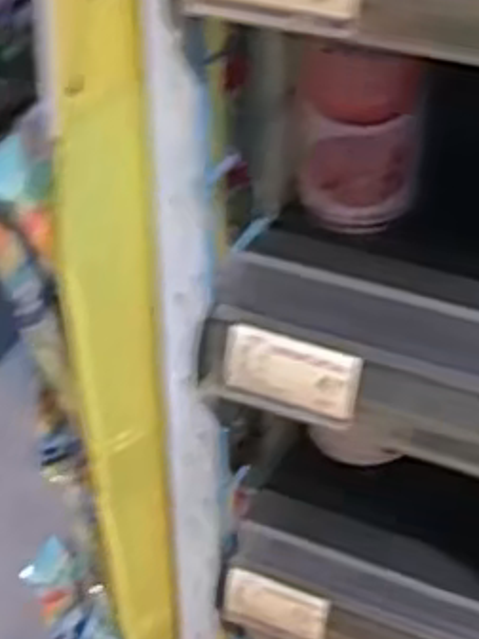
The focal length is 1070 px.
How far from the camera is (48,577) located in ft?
2.345

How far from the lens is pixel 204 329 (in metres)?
0.552

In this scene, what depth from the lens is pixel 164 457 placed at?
570 mm

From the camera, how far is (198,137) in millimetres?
492

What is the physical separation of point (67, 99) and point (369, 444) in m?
0.342

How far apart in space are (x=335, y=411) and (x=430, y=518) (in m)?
0.251

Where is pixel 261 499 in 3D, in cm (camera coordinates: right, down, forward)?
(1.5, 12.7, 74.1)

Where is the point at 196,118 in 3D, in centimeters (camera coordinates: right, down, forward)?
(-1.9, -8.8, 48.4)

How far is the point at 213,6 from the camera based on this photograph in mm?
420

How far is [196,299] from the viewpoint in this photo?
1.755 feet

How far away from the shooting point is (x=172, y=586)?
0.633m

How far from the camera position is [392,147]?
549 mm

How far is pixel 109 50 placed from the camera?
16.72 inches

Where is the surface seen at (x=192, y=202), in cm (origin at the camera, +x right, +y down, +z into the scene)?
(-2.2, -5.4, 51.0)
